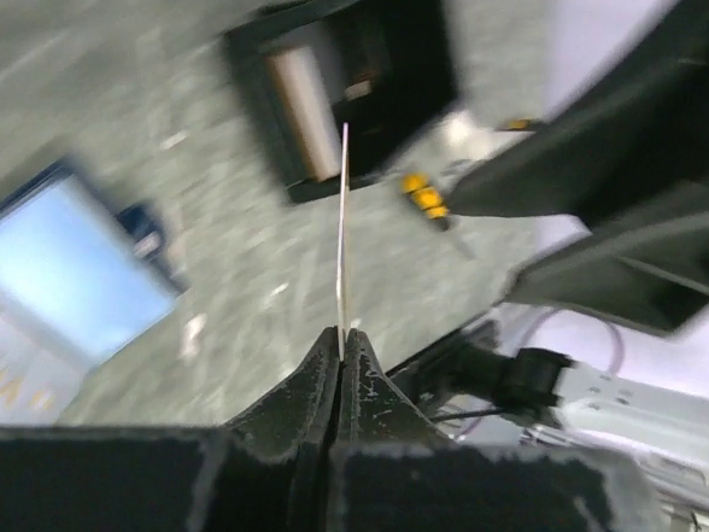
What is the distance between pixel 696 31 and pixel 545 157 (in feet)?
0.207

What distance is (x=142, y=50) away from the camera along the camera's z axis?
0.305 m

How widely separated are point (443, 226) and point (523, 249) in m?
0.264

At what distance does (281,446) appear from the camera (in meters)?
0.069

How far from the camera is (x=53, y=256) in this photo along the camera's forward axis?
26.7cm

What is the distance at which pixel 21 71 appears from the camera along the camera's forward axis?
262 mm

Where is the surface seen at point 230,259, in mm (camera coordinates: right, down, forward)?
(-89, -4, 379)

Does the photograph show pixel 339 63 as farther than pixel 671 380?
No

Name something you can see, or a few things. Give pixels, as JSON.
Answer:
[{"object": "card", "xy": [345, 227]}]

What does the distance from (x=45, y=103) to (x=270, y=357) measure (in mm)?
240

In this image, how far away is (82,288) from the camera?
28.1 cm

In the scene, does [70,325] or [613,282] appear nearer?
[613,282]

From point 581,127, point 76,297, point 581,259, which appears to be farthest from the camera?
point 76,297

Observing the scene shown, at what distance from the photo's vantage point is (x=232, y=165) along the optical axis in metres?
0.366

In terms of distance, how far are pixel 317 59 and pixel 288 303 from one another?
7.56 inches

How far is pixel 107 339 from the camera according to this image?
0.300 metres

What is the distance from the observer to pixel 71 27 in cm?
27.5

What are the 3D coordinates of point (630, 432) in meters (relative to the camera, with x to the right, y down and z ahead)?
(0.270, 0.163, 0.496)
